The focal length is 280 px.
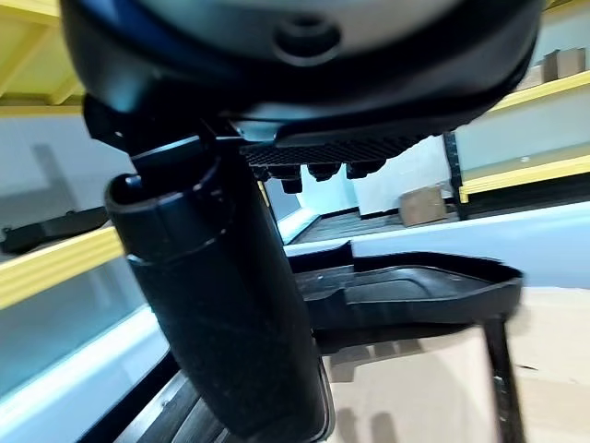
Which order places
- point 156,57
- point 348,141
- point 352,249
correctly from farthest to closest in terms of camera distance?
1. point 352,249
2. point 348,141
3. point 156,57

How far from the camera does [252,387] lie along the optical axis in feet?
0.252

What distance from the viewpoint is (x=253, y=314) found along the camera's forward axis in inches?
2.75

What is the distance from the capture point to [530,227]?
0.280 meters

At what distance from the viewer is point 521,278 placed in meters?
0.245

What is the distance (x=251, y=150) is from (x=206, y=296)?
0.037m

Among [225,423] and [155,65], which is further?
[225,423]

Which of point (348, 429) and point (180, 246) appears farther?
point (348, 429)

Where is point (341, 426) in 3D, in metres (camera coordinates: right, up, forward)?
(0.037, -0.152, 0.217)

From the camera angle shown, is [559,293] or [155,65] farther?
[559,293]

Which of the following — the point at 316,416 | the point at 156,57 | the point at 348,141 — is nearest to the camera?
the point at 156,57

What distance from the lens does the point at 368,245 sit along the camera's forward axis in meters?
0.369

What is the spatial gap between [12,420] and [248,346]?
296 mm

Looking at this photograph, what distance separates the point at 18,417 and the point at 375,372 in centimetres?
30.7

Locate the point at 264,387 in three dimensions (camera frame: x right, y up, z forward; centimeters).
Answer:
(-0.8, -4.3, 7.7)

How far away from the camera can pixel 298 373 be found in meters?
0.080

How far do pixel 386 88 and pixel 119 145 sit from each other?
0.058 meters

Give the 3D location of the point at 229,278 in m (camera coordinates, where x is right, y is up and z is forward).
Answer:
(-0.015, -0.011, 0.066)

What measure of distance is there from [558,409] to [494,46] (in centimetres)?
23.9

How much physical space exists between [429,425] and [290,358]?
0.595 feet

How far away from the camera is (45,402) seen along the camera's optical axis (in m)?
0.243

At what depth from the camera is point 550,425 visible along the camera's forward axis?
0.168 m

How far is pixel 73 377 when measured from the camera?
26.4 cm
